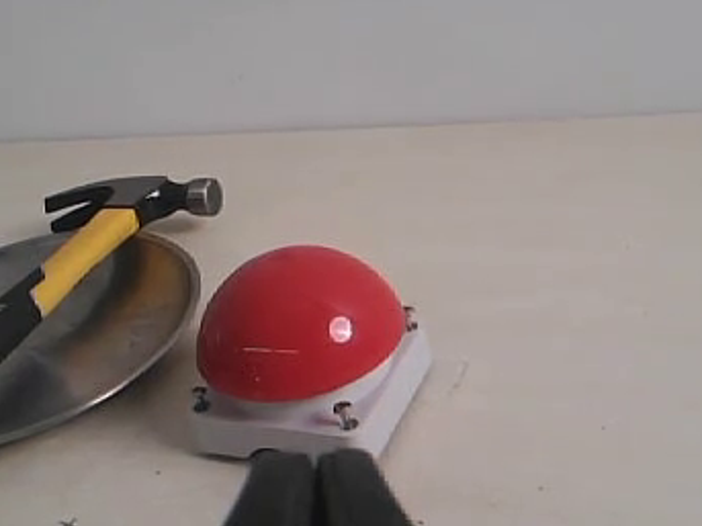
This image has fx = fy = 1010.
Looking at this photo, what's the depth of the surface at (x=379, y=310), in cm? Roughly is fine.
43 cm.
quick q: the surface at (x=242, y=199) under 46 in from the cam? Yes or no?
Yes.
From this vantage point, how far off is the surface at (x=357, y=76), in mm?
705 mm.
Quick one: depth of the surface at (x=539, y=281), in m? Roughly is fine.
0.52 m.
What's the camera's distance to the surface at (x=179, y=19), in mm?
718 mm.
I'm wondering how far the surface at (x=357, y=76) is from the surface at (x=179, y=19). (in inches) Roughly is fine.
5 in.
